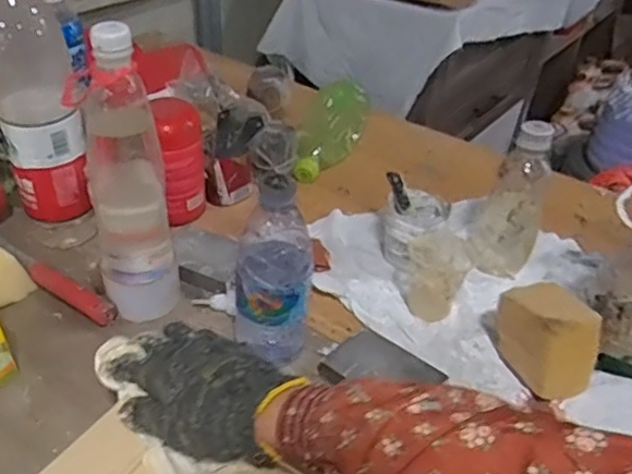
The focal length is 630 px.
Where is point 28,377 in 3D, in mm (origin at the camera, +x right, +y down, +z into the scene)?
(-279, 135, 563)

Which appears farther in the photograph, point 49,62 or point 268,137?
point 268,137

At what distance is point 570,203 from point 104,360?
639mm

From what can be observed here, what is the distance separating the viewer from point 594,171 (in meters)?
1.901

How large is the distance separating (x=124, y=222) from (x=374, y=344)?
10.64 inches

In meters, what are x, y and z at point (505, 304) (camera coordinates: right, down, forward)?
(0.173, 0.067, 0.618)

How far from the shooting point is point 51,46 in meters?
0.621

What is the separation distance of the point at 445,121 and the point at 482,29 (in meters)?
0.207

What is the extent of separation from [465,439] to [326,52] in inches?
51.84

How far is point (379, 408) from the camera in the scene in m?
0.339

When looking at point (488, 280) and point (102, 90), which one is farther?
point (488, 280)

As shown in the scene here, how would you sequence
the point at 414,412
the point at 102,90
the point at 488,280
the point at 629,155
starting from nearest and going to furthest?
1. the point at 414,412
2. the point at 102,90
3. the point at 488,280
4. the point at 629,155

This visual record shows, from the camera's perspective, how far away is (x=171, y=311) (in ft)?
2.171

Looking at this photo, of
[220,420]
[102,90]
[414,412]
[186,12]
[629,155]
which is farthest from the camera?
[629,155]

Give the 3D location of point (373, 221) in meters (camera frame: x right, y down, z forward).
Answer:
(0.067, -0.016, 0.814)

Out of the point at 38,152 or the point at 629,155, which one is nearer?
the point at 38,152

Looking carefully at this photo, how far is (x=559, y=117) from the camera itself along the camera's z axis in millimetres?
2566

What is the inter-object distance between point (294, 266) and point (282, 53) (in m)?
1.136

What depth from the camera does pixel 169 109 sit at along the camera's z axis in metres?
0.729

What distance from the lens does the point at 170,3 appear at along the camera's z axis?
138.2cm

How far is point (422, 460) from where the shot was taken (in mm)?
321

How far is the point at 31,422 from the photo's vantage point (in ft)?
1.739

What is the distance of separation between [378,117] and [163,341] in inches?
23.28
